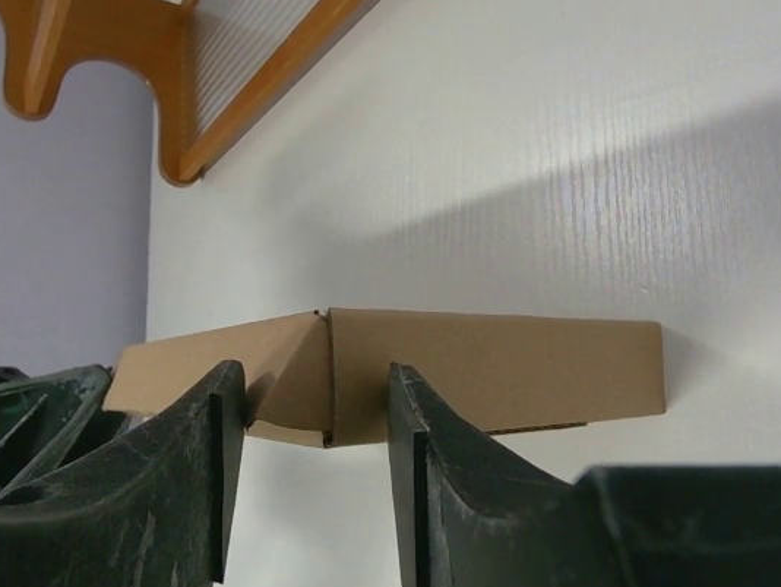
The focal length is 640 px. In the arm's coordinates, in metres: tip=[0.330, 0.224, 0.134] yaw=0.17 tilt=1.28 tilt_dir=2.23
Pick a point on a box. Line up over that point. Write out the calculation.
Box: at (518, 363)
Going straight down, the gripper lands at: (320, 381)
Gap right in the image ≈ 0.007 m
Gap up in the image ≈ 0.006 m
Image right, in the arm's axes = (cos(yaw), sin(yaw)) = (cos(0.17), sin(0.17)) = (0.986, 0.169)
Image up, in the arm's axes = (-sin(yaw), cos(yaw)) = (-0.169, 0.986)
Move = gap right · image right + gap up · image up = 0.007 · (0.986, 0.169) + 0.006 · (-0.169, 0.986) = (0.006, 0.007) m
Target = tip + move = (0.330, 0.224) + (0.006, 0.007) = (0.336, 0.231) m
Distance to move = √(0.006² + 0.007²) = 0.009 m
Lined up before moving (within 0.02 m)? 0.009 < 0.02, so yes
